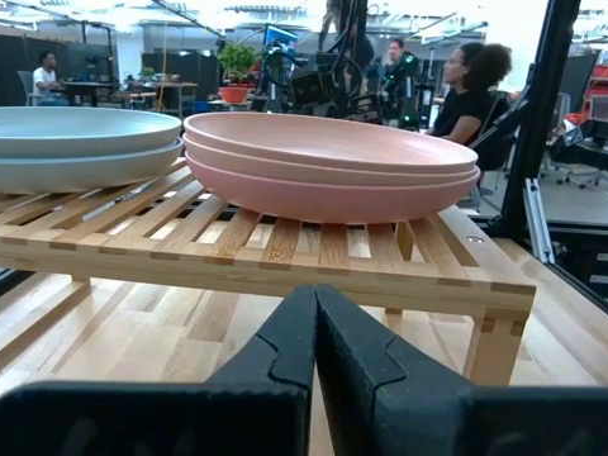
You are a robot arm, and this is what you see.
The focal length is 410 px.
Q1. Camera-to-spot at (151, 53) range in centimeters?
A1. 425.0

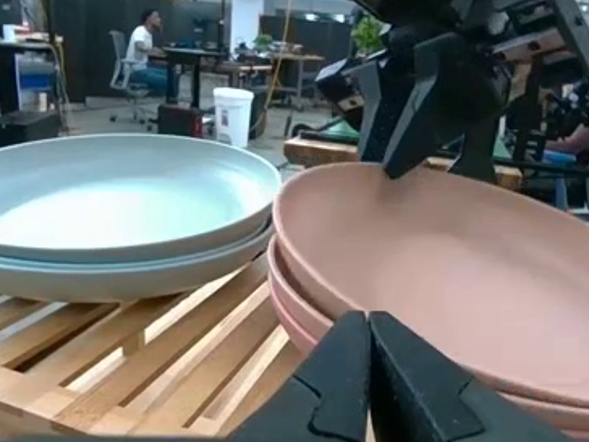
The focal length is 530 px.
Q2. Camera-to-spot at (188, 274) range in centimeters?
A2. 25.4

